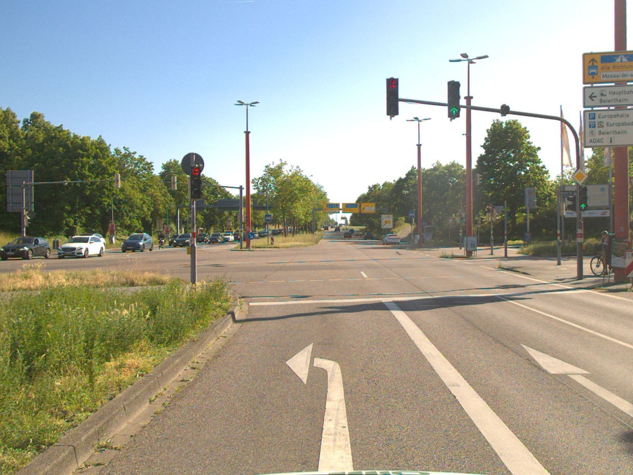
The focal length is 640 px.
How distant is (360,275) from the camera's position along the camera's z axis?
23.6m

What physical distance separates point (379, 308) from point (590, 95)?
37.6 ft

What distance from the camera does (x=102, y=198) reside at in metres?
78.5

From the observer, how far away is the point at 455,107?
20.6 meters

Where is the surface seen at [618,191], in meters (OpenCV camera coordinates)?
(23.16, -3.35, 47.92)

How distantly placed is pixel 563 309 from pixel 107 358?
9585mm

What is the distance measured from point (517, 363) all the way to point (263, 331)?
3994 millimetres

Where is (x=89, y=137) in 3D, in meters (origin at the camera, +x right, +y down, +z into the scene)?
(-26.03, -10.87, 74.43)

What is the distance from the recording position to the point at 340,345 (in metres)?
8.72

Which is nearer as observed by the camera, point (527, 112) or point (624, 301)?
point (624, 301)

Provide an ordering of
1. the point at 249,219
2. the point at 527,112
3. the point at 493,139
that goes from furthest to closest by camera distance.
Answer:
1. the point at 493,139
2. the point at 249,219
3. the point at 527,112

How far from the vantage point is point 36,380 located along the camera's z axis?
5488 mm

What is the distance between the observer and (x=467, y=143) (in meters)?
42.2

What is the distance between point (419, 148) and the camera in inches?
2567

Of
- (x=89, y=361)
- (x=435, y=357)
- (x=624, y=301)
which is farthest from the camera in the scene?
(x=624, y=301)

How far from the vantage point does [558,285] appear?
18.8 meters

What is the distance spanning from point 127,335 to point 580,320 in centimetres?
793

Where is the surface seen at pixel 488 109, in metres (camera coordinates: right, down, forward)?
(5.75, -4.10, 21.16)

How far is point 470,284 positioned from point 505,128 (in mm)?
62194

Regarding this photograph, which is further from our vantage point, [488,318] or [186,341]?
[488,318]

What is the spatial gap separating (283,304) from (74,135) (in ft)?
224

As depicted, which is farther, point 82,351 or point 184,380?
point 184,380

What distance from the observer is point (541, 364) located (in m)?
7.55
